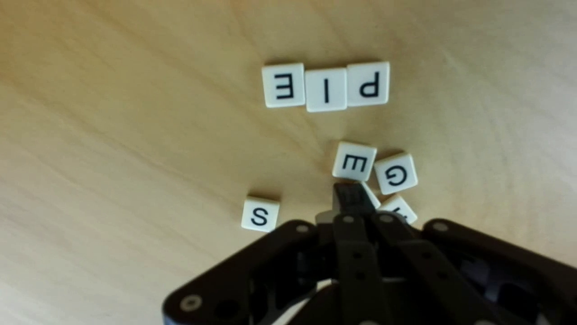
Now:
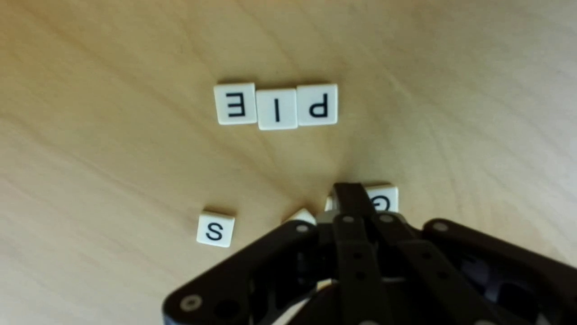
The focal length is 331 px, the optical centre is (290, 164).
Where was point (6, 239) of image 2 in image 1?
[54, 228]
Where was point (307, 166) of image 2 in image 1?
[355, 148]
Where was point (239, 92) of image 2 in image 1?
[288, 73]
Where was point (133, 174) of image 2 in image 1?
[178, 160]
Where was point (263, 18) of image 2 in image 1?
out of view
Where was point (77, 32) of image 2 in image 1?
[124, 16]
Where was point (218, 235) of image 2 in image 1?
[263, 220]
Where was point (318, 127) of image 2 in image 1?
[367, 108]
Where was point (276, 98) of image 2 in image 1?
[325, 78]
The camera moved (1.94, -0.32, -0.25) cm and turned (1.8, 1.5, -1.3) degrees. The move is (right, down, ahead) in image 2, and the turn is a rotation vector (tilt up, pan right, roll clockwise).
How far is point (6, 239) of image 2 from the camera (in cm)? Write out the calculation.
In image 1: (54, 228)
Lens distortion: small
Without the rotation = (54, 228) rotated by (-1.8, -1.5, 1.3) degrees = (38, 235)
Disparity in x = 38 − 6 = 32 px
Pixels from centre = 38 − 290 = -252 px
Depth = (focal length × move right − pixels from centre × move ahead) / disparity = (331 × 1.94 − (-252) × (-0.25)) / 32 = (642.14 − 63) / 32 = 579.14 / 32 = 18.1 cm
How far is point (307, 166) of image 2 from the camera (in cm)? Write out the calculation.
In image 1: (355, 148)
Lens distortion: small
Without the rotation = (355, 148) rotated by (-1.8, -1.5, 1.3) degrees = (346, 160)
Disparity in x = 346 − 307 = 39 px
Pixels from centre = 346 − 290 = 56 px
Depth = (focal length × move right − pixels from centre × move ahead) / disparity = (331 × 1.94 − 56 × (-0.25)) / 39 = (642.14 − (-14)) / 39 = 656.14 / 39 = 16.8 cm
